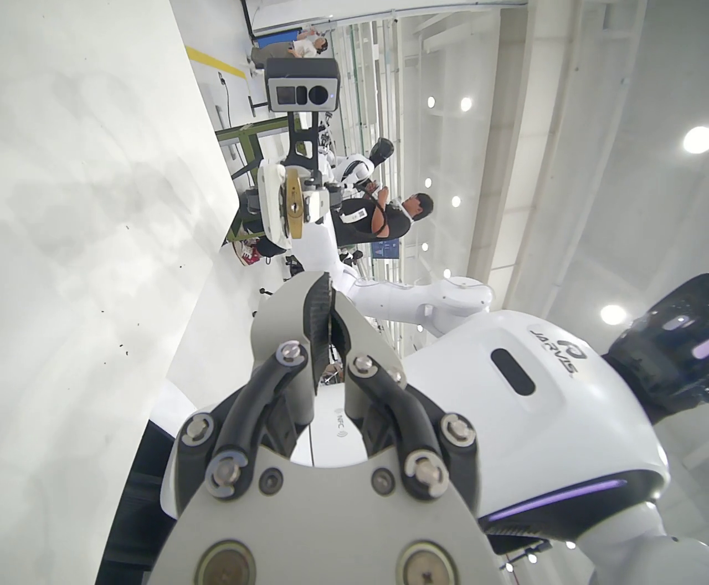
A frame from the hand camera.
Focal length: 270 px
Please tell me the depth of the padlock at (x=293, y=205) as seen from the camera. Answer in m. Round it. Number only. Answer: 0.19
Guess how far point (x=591, y=81) is from the lens. Answer in m. Round it. Number only. Answer: 2.30
What distance is point (x=296, y=492) from the camera at? Answer in m. Round it. Number only. Answer: 0.06
In this picture, how far from the camera is point (x=267, y=170)? Answer in m. Round it. Number only. Answer: 0.19
Would you say point (x=85, y=339) is behind point (x=169, y=339), depth-wise, from the camera's view? Answer yes or no. Answer: No.
